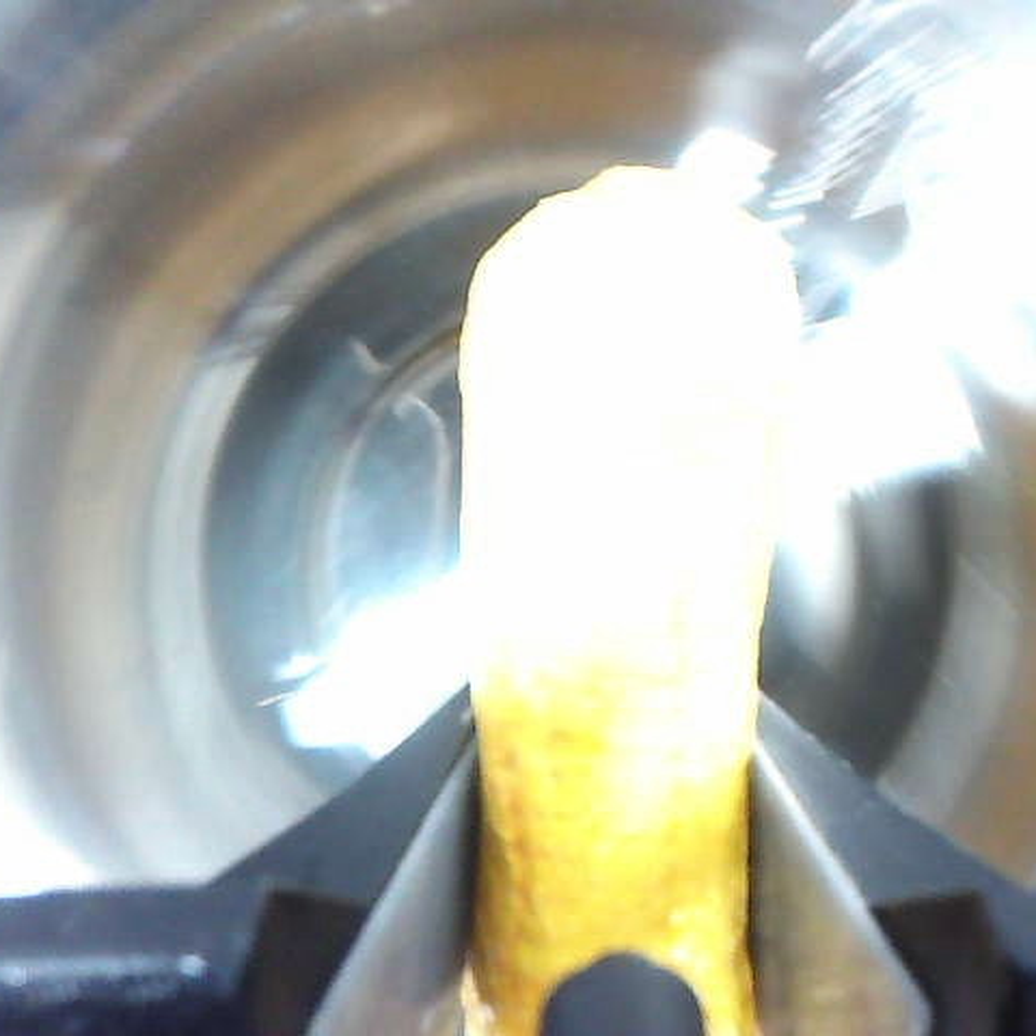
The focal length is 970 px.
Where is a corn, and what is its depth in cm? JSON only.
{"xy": [624, 585], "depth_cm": 9.9}
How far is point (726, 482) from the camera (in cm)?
10.0
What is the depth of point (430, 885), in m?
0.091
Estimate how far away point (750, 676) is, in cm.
10.9
